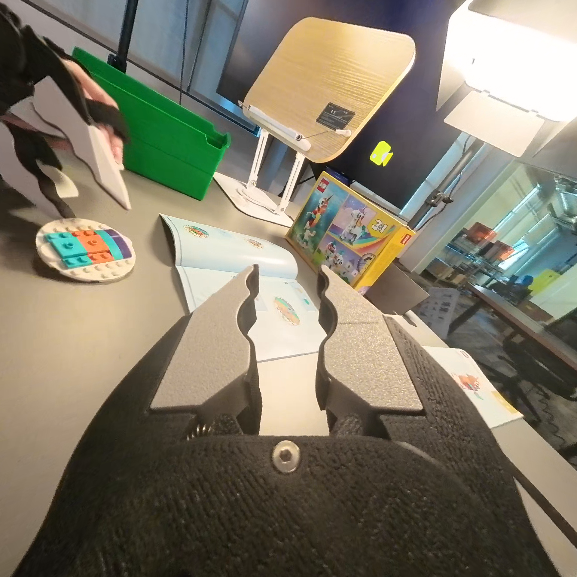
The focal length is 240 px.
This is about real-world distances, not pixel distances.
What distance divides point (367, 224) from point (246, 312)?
305mm

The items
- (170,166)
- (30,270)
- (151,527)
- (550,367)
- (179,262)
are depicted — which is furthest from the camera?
(550,367)

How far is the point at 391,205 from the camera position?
4154 millimetres

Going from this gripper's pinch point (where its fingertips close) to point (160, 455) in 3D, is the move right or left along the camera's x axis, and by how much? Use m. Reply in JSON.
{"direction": "left", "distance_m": 0.027}

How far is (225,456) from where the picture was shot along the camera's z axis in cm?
5.0

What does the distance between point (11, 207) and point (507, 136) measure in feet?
2.642

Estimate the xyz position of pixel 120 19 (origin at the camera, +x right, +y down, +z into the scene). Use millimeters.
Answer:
(-1261, -2017, 1818)

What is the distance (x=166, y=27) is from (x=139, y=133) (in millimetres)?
2547

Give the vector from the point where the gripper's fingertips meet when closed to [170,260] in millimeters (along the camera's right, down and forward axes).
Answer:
(-126, -17, 105)

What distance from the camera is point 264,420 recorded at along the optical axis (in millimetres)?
171

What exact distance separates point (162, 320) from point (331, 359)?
16.4 centimetres

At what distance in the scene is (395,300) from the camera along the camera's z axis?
48.3 cm

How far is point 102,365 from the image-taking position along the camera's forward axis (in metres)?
0.147

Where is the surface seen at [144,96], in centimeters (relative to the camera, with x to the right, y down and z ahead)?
(-27.7, -37.0, 46.7)

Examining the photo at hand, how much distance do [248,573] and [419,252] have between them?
5.608 m

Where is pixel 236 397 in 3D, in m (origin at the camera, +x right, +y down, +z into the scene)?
(-0.015, 0.031, 0.070)

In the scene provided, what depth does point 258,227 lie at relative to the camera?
0.464 metres

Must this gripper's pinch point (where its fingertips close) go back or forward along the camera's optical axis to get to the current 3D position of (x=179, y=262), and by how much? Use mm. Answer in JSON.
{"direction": "forward", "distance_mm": 100}

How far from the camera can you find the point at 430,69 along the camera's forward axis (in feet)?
4.777

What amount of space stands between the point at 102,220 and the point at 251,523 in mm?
307

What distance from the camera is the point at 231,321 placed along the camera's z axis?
9.2 centimetres

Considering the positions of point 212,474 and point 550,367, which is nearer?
point 212,474

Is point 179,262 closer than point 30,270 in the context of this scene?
No

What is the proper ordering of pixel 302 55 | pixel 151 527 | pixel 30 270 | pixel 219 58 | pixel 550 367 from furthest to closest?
pixel 219 58 → pixel 550 367 → pixel 302 55 → pixel 30 270 → pixel 151 527

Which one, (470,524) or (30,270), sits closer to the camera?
(470,524)

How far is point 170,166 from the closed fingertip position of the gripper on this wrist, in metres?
0.346

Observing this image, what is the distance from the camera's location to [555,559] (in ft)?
0.655
